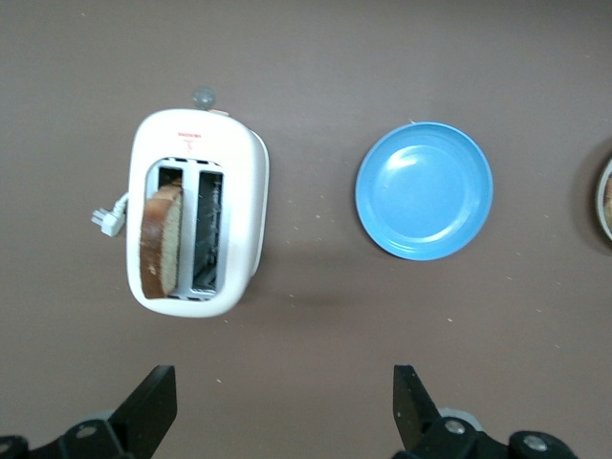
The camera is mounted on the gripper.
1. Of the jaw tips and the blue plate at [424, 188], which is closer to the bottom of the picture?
the jaw tips
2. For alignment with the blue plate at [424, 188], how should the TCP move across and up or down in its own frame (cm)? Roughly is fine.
18 centimetres to the right and 9 centimetres up
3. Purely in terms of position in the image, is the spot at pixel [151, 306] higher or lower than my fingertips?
higher
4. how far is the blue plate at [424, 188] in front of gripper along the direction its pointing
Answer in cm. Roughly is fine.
~40 centimetres
